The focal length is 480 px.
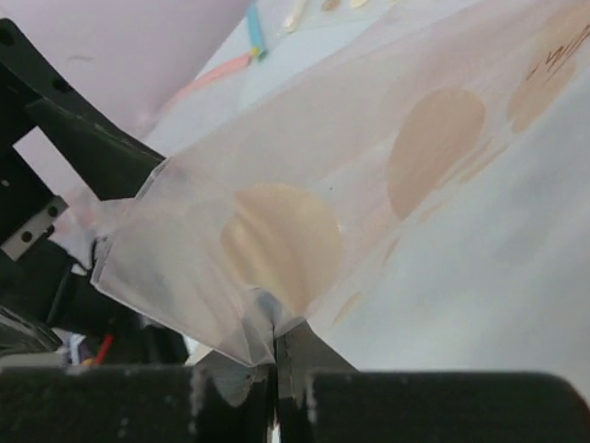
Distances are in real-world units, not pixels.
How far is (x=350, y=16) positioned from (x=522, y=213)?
0.298 m

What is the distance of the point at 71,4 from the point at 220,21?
0.208 meters

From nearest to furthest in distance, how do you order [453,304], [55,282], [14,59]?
[14,59], [453,304], [55,282]

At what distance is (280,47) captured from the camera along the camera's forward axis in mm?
558

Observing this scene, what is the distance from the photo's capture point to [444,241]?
1.102ft

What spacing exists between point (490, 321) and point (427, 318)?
41 millimetres

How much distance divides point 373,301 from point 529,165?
143 mm

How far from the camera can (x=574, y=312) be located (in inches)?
10.59

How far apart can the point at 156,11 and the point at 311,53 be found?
0.902ft

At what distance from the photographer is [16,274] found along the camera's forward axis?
240 millimetres

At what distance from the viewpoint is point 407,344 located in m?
0.324

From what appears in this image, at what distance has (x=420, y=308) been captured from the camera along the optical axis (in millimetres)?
328

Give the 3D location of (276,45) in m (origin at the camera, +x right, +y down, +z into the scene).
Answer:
(-0.023, -0.212, 0.563)

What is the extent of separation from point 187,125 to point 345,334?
384 millimetres

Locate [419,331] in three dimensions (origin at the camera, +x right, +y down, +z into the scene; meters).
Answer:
(0.085, 0.074, 0.322)

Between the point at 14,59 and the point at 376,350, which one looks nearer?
the point at 14,59

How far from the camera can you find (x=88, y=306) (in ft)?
1.616

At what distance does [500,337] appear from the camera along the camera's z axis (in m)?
0.289

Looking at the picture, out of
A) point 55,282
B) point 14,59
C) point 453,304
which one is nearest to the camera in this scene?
point 14,59

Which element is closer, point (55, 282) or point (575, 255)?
point (575, 255)

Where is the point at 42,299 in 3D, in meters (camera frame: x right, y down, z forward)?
(-0.241, 0.073, 0.431)

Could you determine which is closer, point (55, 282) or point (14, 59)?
point (14, 59)

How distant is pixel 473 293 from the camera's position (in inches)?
12.17
